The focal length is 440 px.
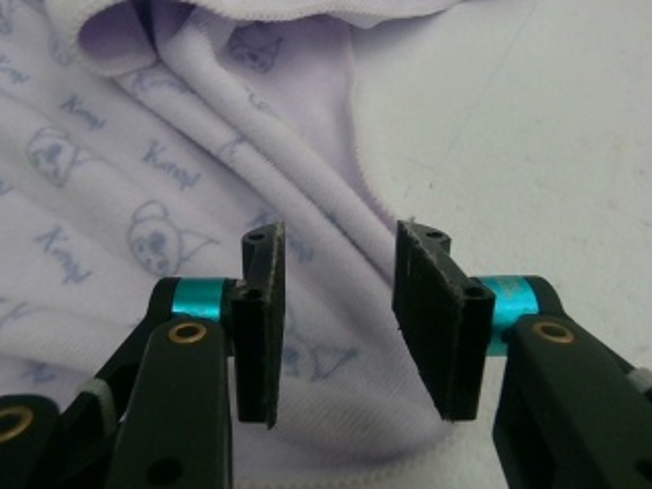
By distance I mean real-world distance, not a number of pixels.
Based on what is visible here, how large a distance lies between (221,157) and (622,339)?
133 millimetres

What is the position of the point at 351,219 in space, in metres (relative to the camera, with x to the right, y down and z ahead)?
(0.007, -0.007, 0.129)

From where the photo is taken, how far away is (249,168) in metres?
0.138

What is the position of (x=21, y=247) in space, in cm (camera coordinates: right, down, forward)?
(-9.5, 0.1, 13.1)

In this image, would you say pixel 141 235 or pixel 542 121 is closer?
pixel 141 235

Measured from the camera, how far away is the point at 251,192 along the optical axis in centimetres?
14.1

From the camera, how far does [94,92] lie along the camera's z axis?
0.540ft

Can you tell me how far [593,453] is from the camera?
1.96 inches

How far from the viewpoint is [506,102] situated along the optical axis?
0.610 ft

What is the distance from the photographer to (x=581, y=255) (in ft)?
0.485

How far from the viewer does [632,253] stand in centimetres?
14.9

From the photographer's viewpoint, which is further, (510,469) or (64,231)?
(64,231)

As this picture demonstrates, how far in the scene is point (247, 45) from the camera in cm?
17.7

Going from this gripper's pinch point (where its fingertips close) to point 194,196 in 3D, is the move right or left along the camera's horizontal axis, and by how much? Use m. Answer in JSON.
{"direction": "left", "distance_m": 0.044}

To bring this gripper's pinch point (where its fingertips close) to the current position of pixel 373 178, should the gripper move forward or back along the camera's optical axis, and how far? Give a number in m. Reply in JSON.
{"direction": "forward", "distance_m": 0.045}

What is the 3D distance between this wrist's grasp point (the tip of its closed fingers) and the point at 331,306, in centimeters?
1.1

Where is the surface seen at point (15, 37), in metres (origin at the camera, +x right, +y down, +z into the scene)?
(-0.130, -0.087, 0.175)

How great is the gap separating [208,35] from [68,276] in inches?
4.03

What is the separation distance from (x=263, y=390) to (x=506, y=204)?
0.383ft

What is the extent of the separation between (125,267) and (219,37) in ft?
0.319

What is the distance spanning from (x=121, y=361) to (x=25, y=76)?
160 millimetres

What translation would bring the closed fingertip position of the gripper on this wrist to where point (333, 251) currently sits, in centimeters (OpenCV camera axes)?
(0.1, -0.4, 1.0)

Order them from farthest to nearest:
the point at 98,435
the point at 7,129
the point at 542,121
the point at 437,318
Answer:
the point at 542,121, the point at 7,129, the point at 437,318, the point at 98,435

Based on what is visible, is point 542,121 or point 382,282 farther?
point 542,121

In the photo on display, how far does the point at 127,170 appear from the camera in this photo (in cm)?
15.0

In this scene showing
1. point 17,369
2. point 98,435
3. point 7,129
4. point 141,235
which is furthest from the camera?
point 7,129

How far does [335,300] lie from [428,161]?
0.076m
